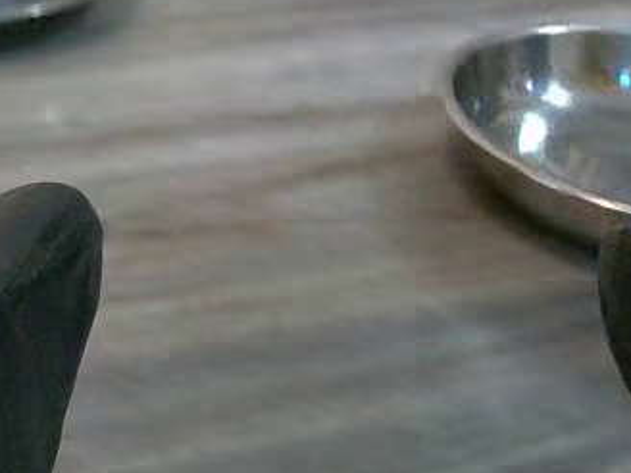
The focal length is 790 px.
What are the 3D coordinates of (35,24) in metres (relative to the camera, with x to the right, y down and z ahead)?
(-0.144, -0.110, 0.395)

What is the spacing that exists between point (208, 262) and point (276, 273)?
0.02 meters

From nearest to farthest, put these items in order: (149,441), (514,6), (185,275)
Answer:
1. (149,441)
2. (185,275)
3. (514,6)

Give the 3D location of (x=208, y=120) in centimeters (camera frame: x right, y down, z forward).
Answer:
(-4.3, -4.7, 31.6)

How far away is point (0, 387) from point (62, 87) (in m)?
0.29

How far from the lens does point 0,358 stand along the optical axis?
69 mm

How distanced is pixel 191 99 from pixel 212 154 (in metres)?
0.05

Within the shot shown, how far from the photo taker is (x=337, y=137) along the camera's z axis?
12.00 inches

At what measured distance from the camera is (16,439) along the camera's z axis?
2.92 inches

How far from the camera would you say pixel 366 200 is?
26.9 cm

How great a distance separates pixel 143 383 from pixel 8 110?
0.554 feet

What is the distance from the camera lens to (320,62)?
0.37 meters

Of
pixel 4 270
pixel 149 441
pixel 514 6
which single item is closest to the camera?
pixel 4 270

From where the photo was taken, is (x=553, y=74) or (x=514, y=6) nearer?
(x=553, y=74)

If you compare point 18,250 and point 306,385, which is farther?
point 306,385

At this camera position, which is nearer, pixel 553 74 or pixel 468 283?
pixel 468 283

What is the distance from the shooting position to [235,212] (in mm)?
262

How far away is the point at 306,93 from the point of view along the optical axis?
13.31 inches

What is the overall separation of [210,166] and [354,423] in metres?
0.13

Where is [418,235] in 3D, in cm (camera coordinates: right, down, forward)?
(3.3, 0.0, 25.4)

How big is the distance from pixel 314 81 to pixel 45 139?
11.9 cm

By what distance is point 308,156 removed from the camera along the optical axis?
293mm

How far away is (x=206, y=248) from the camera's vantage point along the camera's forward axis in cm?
24.4
